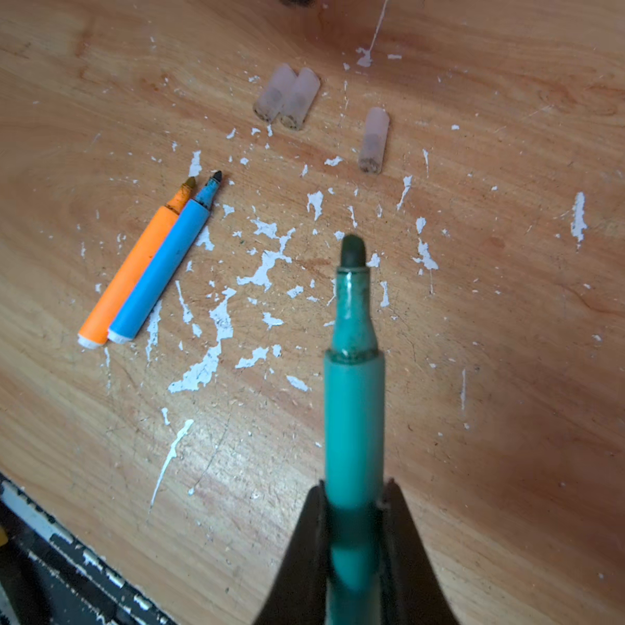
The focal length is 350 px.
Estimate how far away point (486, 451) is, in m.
0.188
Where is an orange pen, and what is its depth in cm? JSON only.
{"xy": [93, 330], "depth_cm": 22.4}
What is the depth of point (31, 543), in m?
0.219
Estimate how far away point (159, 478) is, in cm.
21.1
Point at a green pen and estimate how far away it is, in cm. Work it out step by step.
Position in the image: (353, 359)
Edge pixels: (325, 429), (383, 429)
Apparent size = 383 - 325 = 58 px
Real size ~ 1.2 cm
Depth = focal length * real size / apparent size = 350 * 1.2 / 58 = 7.2 cm
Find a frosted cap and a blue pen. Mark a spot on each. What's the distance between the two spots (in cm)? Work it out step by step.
Frosted cap: at (267, 107), depth ~ 24.6 cm
Blue pen: at (190, 222), depth ~ 23.3 cm
Offset in the image plane ~ 9.2 cm
Depth offset = 24.6 - 23.3 = 1.3 cm
Straight-line distance = sqrt(offset in the image plane**2 + depth offset**2) = sqrt(9.2**2 + 1.3**2) = 9.3 cm
